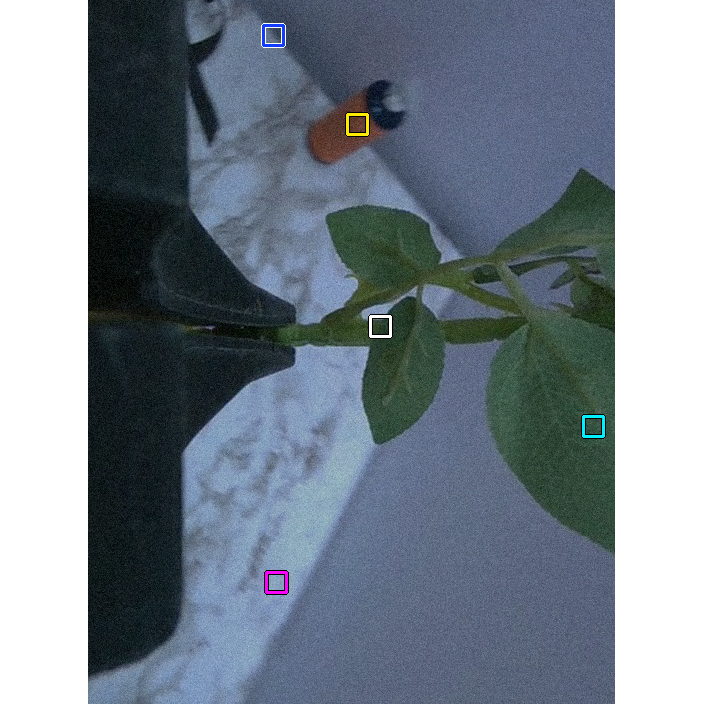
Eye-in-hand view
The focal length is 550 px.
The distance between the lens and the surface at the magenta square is 0.655 m.
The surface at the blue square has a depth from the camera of 0.688 m.
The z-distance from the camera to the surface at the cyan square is 0.089 m.
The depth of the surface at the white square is 0.117 m.
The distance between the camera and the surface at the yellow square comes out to 0.627 m.
